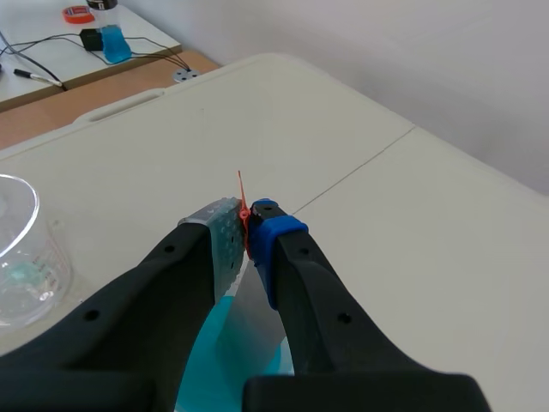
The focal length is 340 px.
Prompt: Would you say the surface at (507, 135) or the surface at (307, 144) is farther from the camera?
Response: That would be the surface at (507, 135).

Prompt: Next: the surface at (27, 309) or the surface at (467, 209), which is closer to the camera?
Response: It looks like the surface at (27, 309) is nearer.

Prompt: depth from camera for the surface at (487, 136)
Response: Roughly 51.6 cm.

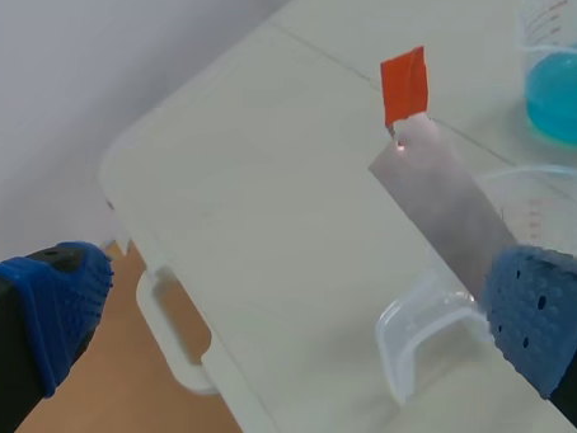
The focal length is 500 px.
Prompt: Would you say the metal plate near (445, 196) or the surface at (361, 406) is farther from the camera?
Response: That would be the surface at (361, 406).

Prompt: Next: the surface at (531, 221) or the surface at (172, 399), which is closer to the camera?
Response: It looks like the surface at (531, 221) is nearer.

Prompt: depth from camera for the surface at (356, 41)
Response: Roughly 52.7 cm.

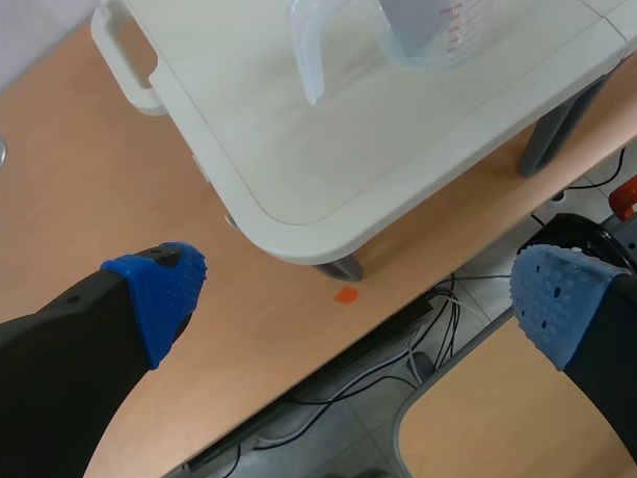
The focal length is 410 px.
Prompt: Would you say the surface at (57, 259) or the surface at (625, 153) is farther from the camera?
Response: That would be the surface at (625, 153).

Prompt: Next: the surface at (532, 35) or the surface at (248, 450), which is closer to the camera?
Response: It looks like the surface at (532, 35) is nearer.

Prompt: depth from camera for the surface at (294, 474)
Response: Roughly 113.6 cm.

